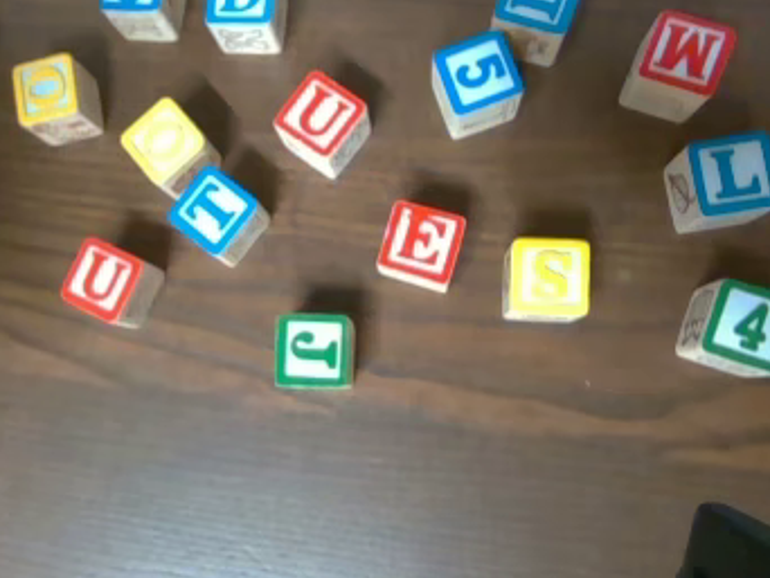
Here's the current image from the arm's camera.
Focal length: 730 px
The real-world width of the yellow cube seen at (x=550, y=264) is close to 32 millimeters.
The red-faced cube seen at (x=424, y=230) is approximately 30 millimeters in width.
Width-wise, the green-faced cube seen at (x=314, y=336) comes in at 32 millimeters.
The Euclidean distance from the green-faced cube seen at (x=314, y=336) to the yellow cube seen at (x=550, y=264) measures 98 millimeters.
